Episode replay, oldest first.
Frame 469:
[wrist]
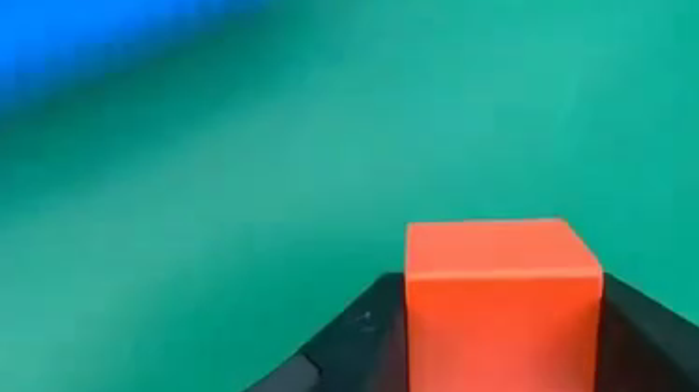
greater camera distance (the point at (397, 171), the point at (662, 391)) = The point at (397, 171).
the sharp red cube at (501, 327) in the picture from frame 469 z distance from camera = 9.2 centimeters.
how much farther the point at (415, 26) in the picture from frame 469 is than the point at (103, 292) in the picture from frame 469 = 2.7 centimeters.
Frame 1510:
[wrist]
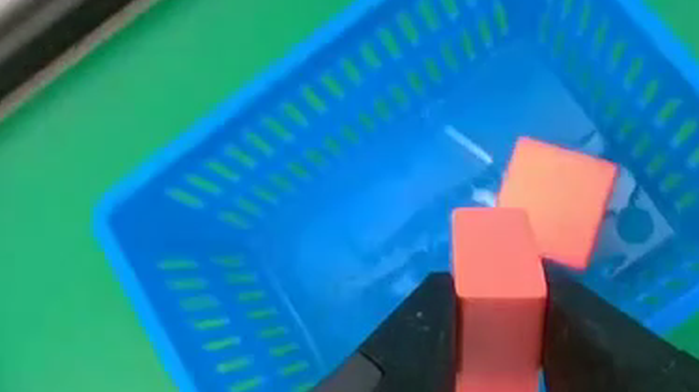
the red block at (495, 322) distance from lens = 9.5 centimeters.
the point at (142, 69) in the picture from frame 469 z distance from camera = 18.7 centimeters.
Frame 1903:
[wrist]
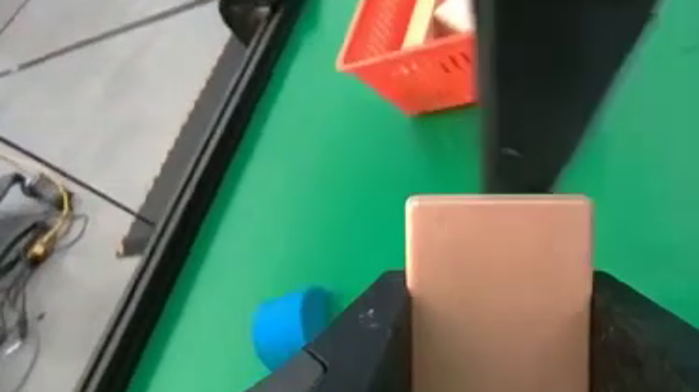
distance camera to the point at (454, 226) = 9.6 centimeters.
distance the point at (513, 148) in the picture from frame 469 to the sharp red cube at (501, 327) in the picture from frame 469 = 12.3 centimeters.
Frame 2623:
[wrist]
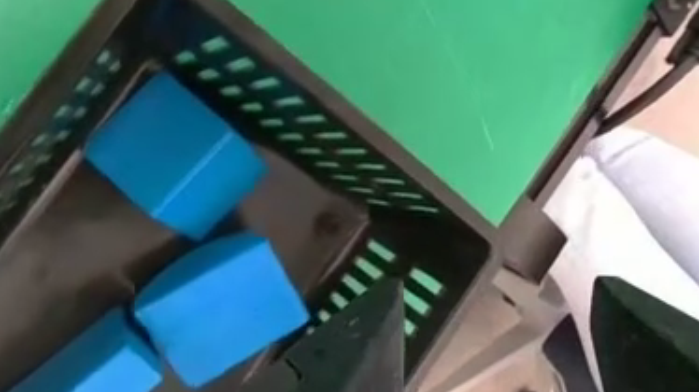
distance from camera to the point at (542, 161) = 23.6 centimeters.
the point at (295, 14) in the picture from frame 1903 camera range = 51.7 centimeters.
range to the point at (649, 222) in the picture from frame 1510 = 18.2 centimeters.
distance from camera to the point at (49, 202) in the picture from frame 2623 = 16.8 centimeters.
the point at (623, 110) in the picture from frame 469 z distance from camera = 21.5 centimeters.
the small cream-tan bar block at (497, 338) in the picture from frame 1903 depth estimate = 9.6 centimeters.
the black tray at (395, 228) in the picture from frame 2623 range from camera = 19.0 centimeters.
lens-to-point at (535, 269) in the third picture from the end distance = 9.9 centimeters.
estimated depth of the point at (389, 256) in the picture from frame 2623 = 18.9 centimeters.
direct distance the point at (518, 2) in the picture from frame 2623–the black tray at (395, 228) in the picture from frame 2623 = 9.6 centimeters.
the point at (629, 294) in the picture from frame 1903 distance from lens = 9.0 centimeters.
